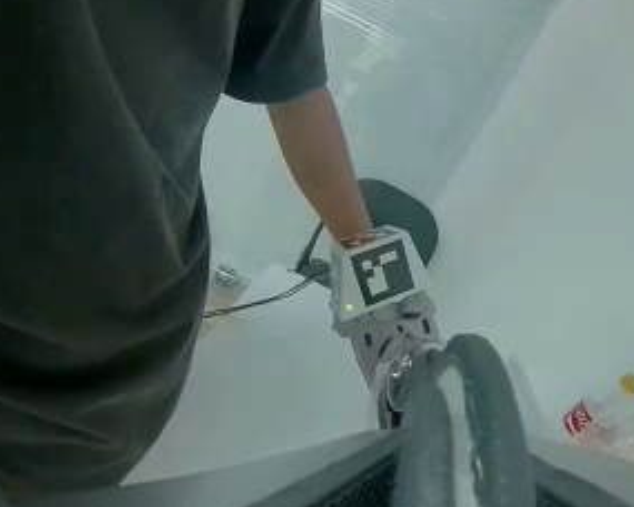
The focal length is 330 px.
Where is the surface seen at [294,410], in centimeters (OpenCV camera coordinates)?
(-3.8, 20.9, 44.5)

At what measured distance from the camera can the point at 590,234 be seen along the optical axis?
19.71 inches

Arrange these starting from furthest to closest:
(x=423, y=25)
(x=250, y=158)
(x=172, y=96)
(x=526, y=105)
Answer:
(x=250, y=158) → (x=423, y=25) → (x=526, y=105) → (x=172, y=96)

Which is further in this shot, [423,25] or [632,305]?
[423,25]

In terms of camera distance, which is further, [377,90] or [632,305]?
[377,90]

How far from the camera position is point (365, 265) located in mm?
299

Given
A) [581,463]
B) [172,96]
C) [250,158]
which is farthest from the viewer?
[250,158]

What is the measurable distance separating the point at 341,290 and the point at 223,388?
9.42 inches

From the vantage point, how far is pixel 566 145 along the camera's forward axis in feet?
2.174

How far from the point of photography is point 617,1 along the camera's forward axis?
1.912 ft

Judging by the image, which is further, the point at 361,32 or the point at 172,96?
the point at 361,32

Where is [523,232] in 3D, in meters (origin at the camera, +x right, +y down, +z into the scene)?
(0.509, -0.058, 0.729)

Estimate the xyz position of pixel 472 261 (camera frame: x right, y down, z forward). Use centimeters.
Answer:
(46.6, 2.3, 94.5)

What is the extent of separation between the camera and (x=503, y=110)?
1.097 m

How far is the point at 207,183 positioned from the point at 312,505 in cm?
165.1

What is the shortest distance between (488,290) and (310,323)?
1.664 ft

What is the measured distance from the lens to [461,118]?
1195 millimetres

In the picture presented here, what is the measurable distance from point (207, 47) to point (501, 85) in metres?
1.281

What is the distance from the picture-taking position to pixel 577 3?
80.5cm

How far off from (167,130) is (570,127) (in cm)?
88.9

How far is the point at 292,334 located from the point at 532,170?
756 millimetres

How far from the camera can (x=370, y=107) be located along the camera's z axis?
50.71 inches

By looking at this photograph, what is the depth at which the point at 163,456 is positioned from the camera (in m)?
0.342
